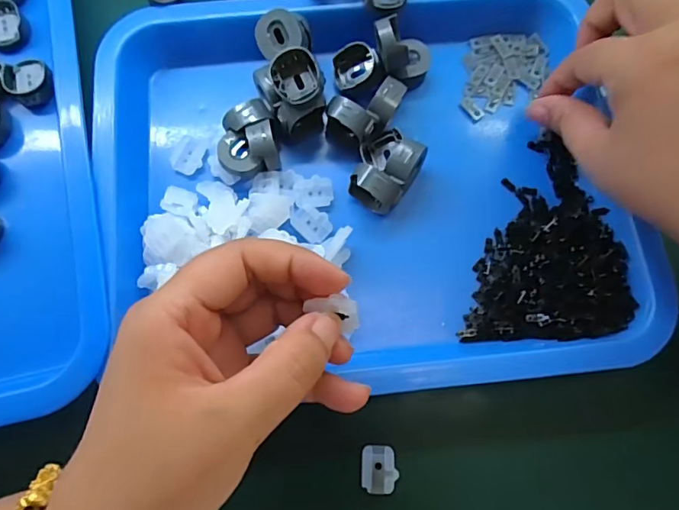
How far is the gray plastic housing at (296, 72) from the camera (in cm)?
27.0
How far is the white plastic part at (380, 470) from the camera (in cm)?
24.7
